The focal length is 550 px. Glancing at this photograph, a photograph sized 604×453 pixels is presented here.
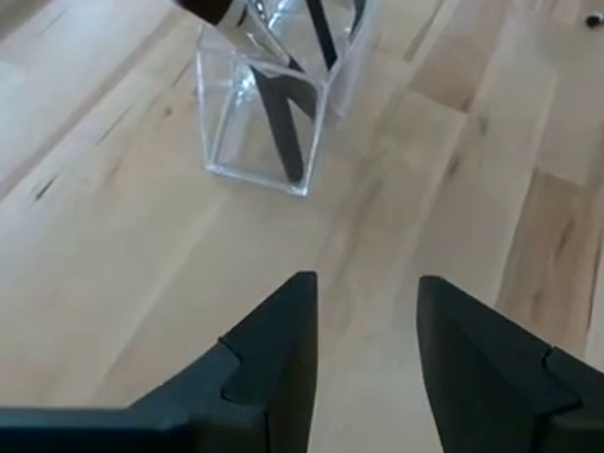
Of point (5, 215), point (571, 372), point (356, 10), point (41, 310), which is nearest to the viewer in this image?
point (571, 372)

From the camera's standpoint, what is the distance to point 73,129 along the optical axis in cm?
27.8

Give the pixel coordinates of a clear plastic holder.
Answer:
[266, 120]

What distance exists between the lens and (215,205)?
0.859ft

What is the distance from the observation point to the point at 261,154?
0.917 feet

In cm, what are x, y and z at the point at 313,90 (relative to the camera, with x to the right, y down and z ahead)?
(0.5, -6.0, 24.1)

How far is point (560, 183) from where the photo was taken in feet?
0.947

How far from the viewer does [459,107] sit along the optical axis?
0.311 metres

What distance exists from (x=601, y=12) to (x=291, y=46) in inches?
9.05

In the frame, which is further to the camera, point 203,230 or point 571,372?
point 203,230

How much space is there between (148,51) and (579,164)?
0.251 metres

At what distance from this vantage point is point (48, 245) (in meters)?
0.244

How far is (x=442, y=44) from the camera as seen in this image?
33.8 cm

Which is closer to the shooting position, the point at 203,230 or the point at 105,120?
the point at 203,230

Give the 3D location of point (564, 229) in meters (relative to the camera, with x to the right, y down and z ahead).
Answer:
(0.134, 0.001, 0.273)

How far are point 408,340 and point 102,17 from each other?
0.251 meters

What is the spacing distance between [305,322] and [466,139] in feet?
0.795

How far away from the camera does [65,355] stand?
22.0 cm
